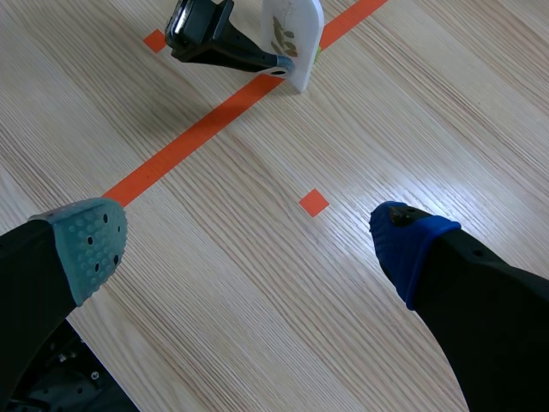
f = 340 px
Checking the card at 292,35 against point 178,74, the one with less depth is the card at 292,35.
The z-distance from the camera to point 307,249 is 28.8cm.
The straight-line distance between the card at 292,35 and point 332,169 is 11.8cm.
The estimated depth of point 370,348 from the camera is 27.2cm.
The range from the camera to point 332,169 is 30.7cm.
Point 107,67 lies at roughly 31.3cm from the camera.
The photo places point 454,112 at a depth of 33.4cm.
